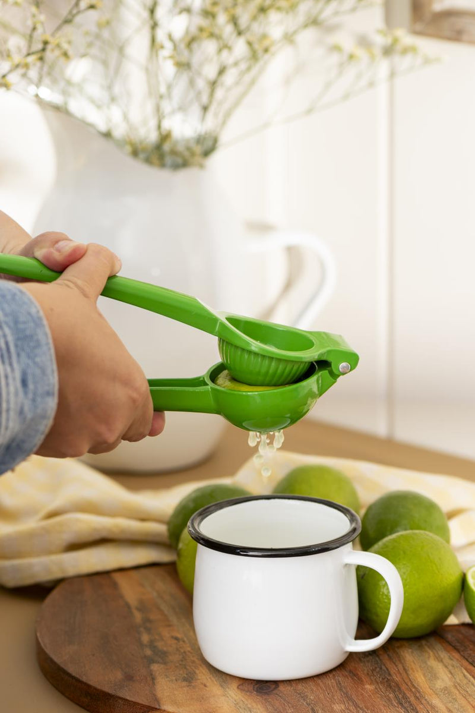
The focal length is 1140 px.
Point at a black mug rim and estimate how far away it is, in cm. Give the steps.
Location: (272, 550)
Endpoints: (188, 529), (360, 529)
Size in pixels = 360 − 188 = 172 px
Physical size ≈ 8.3 cm
Depth = focal length × physical size / size in pixels = 1140 × 8.3 / 172 = 55.0 cm
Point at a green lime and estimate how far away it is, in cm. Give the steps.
Location: (418, 582)
Endpoints: (374, 628), (445, 542)
Size in pixels = √((445 − 374)² + (628 − 542)²) = 112 px
Physical size ≈ 5.7 cm
Depth = focal length × physical size / size in pixels = 1140 × 5.7 / 112 = 58.0 cm
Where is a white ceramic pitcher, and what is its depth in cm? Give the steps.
Location: (174, 259)
Endpoints: (66, 116), (220, 432)
Size in pixels = √((220 − 66)² + (432 − 116)²) = 352 px
Physical size ≈ 26.4 cm
Depth = focal length × physical size / size in pixels = 1140 × 26.4 / 352 = 85.5 cm
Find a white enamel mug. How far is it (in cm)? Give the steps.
Location: (282, 587)
Endpoints: (188, 529), (389, 636)
Size in pixels = √((389 − 188)² + (636 − 529)²) = 228 px
Physical size ≈ 10.9 cm
Depth = focal length × physical size / size in pixels = 1140 × 10.9 / 228 = 54.5 cm
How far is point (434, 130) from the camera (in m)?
0.977
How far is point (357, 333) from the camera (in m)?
1.131
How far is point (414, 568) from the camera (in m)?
0.577
